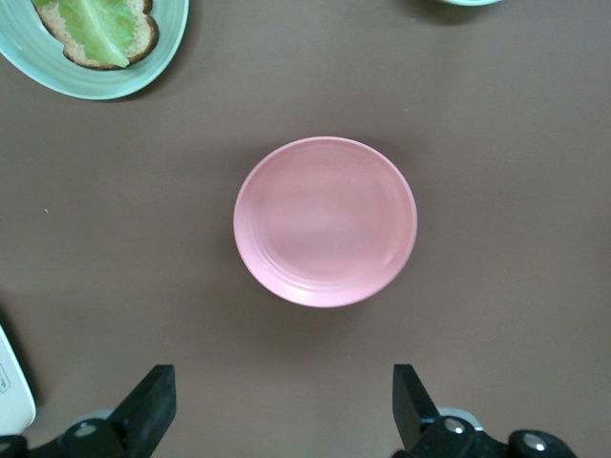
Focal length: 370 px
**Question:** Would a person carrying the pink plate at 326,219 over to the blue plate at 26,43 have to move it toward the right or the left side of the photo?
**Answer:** left

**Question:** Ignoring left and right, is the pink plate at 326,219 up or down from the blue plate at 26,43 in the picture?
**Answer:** down

